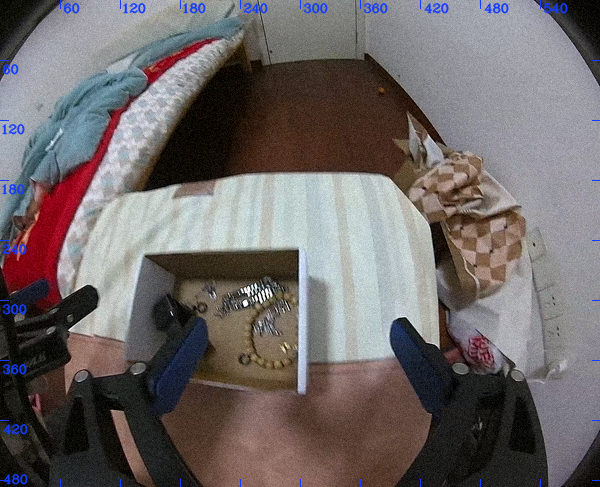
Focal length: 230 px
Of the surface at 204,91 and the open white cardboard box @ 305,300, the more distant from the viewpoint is the surface at 204,91.
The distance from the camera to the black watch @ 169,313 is 20.3 centimeters.
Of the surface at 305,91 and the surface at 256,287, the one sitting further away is the surface at 305,91.
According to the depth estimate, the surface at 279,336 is 23.2 centimeters from the camera.
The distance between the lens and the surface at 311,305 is 24.3 centimeters.
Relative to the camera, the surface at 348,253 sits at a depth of 26.2 centimeters.
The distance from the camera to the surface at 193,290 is 26.1 centimeters.
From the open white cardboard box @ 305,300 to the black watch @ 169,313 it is 14.1 centimeters.
